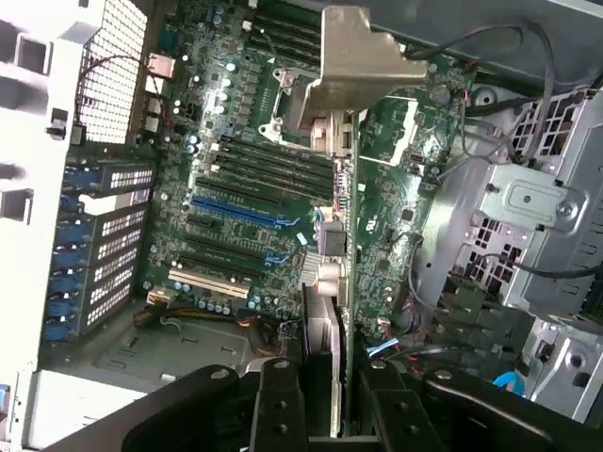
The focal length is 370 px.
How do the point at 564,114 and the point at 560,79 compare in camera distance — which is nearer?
the point at 564,114

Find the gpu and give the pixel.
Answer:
(341,273)

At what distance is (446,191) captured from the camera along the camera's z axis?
15.79 inches

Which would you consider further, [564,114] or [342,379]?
[564,114]

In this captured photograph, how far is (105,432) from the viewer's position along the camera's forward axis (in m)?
0.076

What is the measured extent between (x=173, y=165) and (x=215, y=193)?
5.1 centimetres

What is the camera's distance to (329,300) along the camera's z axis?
14.5 centimetres

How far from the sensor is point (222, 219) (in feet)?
1.284

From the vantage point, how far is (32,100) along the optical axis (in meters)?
0.381

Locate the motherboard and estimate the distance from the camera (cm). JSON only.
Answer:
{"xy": [235, 140], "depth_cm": 37.2}

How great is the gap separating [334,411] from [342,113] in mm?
92

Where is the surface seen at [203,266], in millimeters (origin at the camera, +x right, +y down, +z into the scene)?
(-105, 38, 399)

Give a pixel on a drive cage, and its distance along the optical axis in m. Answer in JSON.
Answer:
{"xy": [528, 216], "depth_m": 0.313}

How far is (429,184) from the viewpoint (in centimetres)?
38.7

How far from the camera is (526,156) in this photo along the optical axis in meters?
0.314

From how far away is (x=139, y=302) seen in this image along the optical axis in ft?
1.308

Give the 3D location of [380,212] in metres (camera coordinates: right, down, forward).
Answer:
(0.084, -0.019, 0.391)

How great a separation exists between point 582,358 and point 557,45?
0.253 meters

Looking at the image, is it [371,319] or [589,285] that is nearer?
[589,285]

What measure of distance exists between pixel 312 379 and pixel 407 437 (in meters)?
0.046
